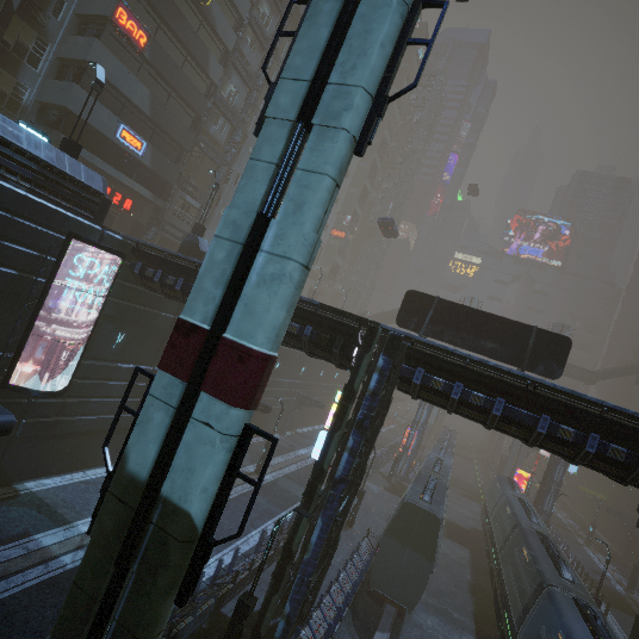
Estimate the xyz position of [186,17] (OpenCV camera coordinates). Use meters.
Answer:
(-9.49, -21.70, 27.95)

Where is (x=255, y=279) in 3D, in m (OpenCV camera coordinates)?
(-1.20, -0.76, 7.30)

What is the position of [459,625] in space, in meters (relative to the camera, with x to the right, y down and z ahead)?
(7.82, 17.03, 20.83)

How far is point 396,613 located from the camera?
1867 cm

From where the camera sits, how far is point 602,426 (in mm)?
10761

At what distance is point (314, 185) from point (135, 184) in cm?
2581

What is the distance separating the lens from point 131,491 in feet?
24.2

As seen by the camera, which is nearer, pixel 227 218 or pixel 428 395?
pixel 227 218

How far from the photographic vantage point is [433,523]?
18760mm

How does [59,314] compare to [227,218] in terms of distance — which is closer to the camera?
[227,218]

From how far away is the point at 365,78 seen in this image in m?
7.30

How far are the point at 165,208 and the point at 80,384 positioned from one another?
1850 centimetres

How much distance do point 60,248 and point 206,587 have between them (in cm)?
1479

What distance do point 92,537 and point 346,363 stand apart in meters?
9.07

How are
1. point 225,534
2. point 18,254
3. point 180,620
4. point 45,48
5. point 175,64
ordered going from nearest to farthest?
1. point 180,620
2. point 18,254
3. point 225,534
4. point 45,48
5. point 175,64

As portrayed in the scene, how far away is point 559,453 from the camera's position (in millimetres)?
11727

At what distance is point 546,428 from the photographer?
11301 mm

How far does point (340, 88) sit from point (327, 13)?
74.7 inches

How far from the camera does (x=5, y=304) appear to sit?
14.9m

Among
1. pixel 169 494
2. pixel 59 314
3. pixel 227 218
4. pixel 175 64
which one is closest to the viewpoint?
pixel 169 494

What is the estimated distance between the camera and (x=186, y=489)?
6.96 meters

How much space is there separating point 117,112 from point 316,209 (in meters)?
25.7

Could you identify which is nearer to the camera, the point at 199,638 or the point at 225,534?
the point at 199,638
